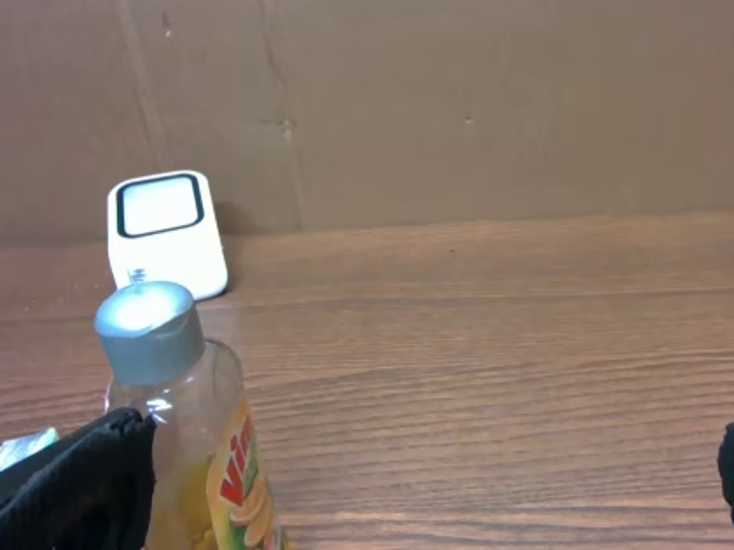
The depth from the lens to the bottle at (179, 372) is 18.9cm.
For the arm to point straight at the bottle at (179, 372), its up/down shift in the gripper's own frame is 5.0cm down.
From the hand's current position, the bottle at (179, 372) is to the left.
